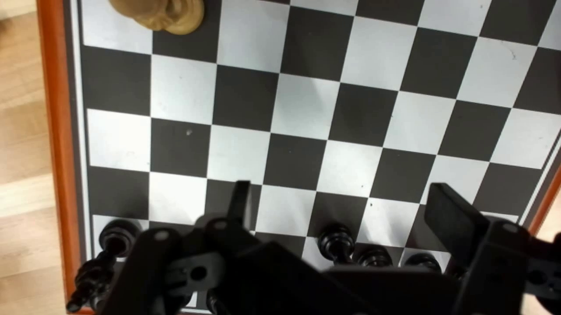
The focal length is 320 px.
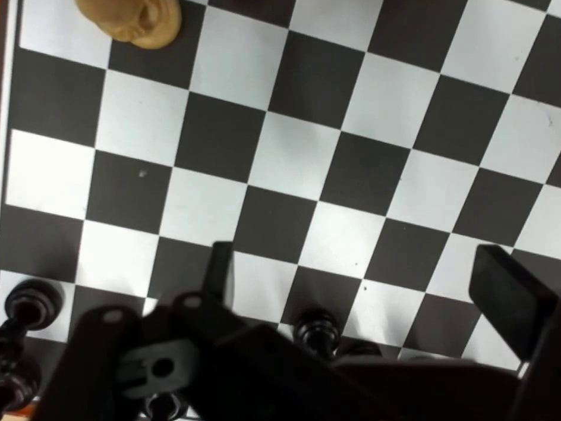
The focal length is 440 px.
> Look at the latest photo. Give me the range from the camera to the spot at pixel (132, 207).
Approx. 23 cm.
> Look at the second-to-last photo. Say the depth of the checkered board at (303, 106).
Approx. 21 cm.
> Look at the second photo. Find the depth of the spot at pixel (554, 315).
Approx. 11 cm.
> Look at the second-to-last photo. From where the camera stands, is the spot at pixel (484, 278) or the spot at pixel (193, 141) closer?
The spot at pixel (484, 278).
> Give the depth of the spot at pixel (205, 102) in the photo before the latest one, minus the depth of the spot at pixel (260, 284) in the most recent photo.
-4 cm.
